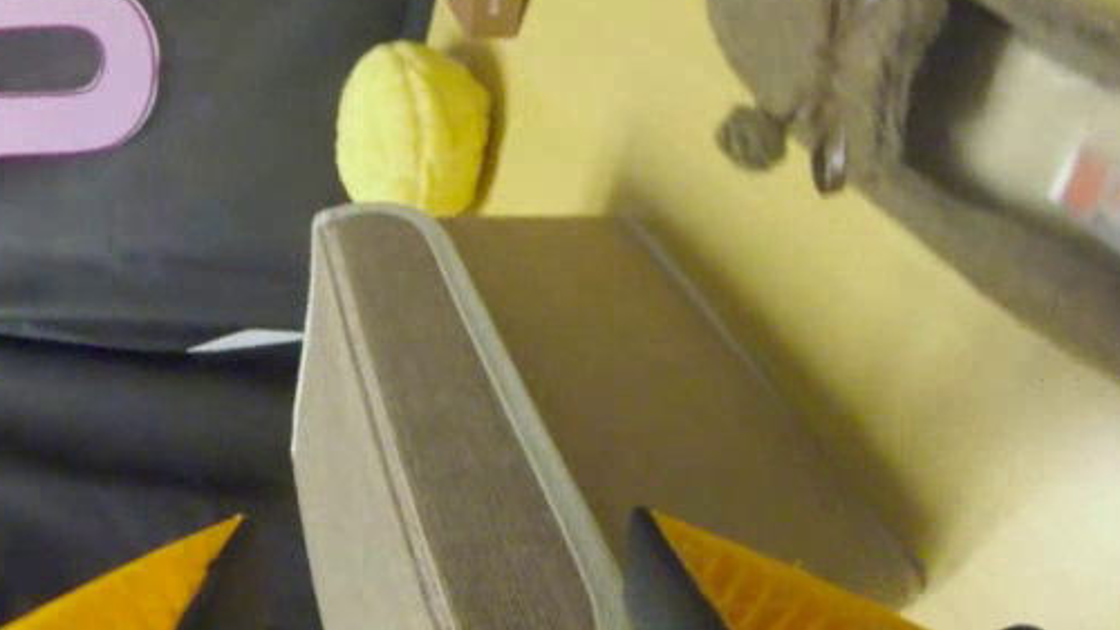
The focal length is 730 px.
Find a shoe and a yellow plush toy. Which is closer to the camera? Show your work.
Shoe: at (966, 102), depth ≈ 15.2 cm
Yellow plush toy: at (408, 108), depth ≈ 55.0 cm
Compare the depths: 15.2 < 55.0
Answer: shoe
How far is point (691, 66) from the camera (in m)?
0.351
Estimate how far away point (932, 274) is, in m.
0.214
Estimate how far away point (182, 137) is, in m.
0.998
